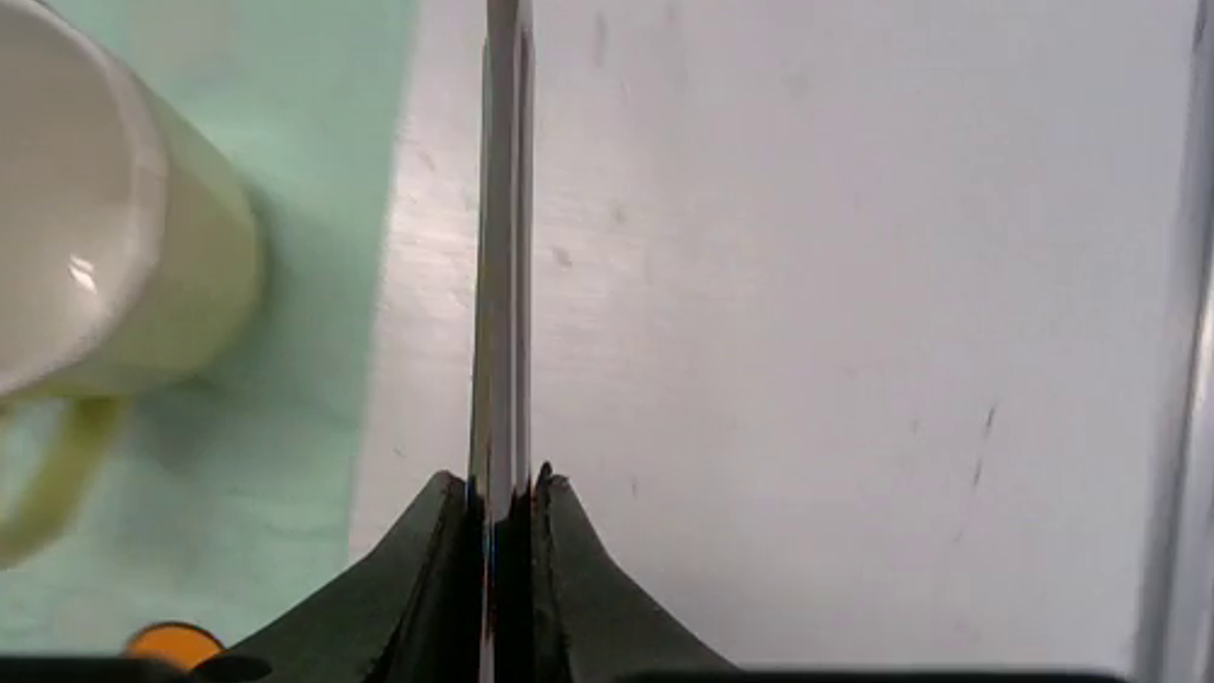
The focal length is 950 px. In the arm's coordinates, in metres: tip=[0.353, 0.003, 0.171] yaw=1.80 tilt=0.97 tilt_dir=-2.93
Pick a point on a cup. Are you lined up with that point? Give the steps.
Cup: pixel (6, 231)
Where the gripper would land if lowered vertically: (514, 483)
Error right in the image ≈ -0.117 m
Error up in the image ≈ 0.059 m
Image right, in the arm's axes = (cos(yaw), sin(yaw)) = (cos(1.80), sin(1.80)) = (-0.227, 0.974)
Image up, in the arm's axes = (-sin(yaw), cos(yaw)) = (-0.974, -0.227)
Move = error right × image right + error up × image up = -0.117 × (-0.227, 0.974) + 0.059 × (-0.974, -0.227) = (-0.031, -0.127) m
New position = tip + move = (0.353, 0.003) + (-0.031, -0.127) = (0.322, -0.124) m
Length of the move = √((-0.031)² + (-0.127)²) = 0.131 m
Lined up (within 0.02 m)? 0.131 ≥ 0.02, so no
